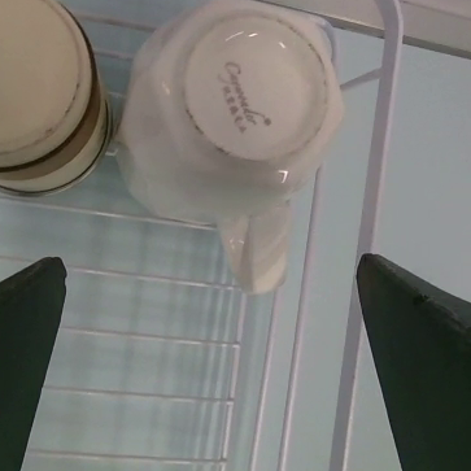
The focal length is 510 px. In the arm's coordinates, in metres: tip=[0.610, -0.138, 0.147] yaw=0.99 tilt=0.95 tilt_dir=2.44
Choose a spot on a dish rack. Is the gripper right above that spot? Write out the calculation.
Dish rack: pixel (387, 74)
Going straight down, the gripper lands at: (175, 255)
Gap right in the picture ≈ 0.122 m
Gap up in the picture ≈ 0.103 m
Picture right, in the arm's axes = (cos(yaw), sin(yaw)) = (cos(0.99), sin(0.99)) = (0.549, 0.836)
Picture up, in the arm's axes = (-sin(yaw), cos(yaw)) = (-0.836, 0.549)
Move = gap right × picture right + gap up × picture up = 0.122 × (0.549, 0.836) + 0.103 × (-0.836, 0.549) = (-0.019, 0.159) m
New position = tip + move = (0.610, -0.138) + (-0.019, 0.159) = (0.591, 0.021) m
Distance to move = √((-0.019)² + 0.159²) = 0.160 m
Lined up (within 0.02 m)? 0.160 ≥ 0.02, so no
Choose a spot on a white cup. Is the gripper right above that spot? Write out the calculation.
White cup: pixel (244, 105)
Going straight down, the gripper lands at: (175, 255)
Gap right in the picture ≈ 0.009 m
Gap up in the picture ≈ 0.047 m
Picture right, in the arm's axes = (cos(yaw), sin(yaw)) = (cos(0.99), sin(0.99)) = (0.549, 0.836)
Picture up, in the arm's axes = (-sin(yaw), cos(yaw)) = (-0.836, 0.549)
Move = gap right × picture right + gap up × picture up = 0.009 × (0.549, 0.836) + 0.047 × (-0.836, 0.549) = (-0.034, 0.033) m
New position = tip + move = (0.610, -0.138) + (-0.034, 0.033) = (0.576, -0.105) m
Distance to move = √((-0.034)² + 0.033²) = 0.047 m
Lined up (within 0.02 m)? 0.047 ≥ 0.02, so no
